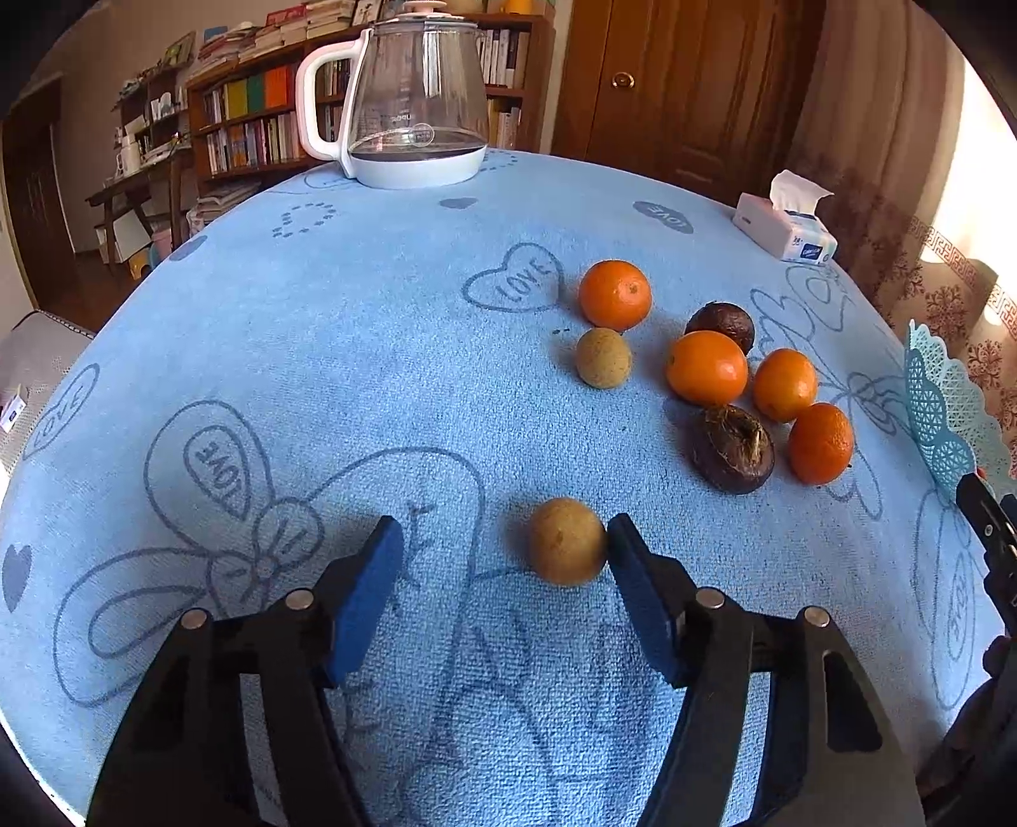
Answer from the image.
Query: In this wrist photo, which way must the tissue box at (792, 236) be shifted sideways to sit at the horizontal centre?
Result: left
Query: Is the width of the small tan fruit at (602, 351) over 1 centimeter? Answer yes or no.
Result: yes
Query: In the photo, is the tissue box at (792, 236) right or left of the small tan fruit at (602, 351)?
Result: right
Query: If the tissue box at (792, 236) is the reference, is the small tan fruit at (602, 351) farther from the camera or closer?
Result: closer
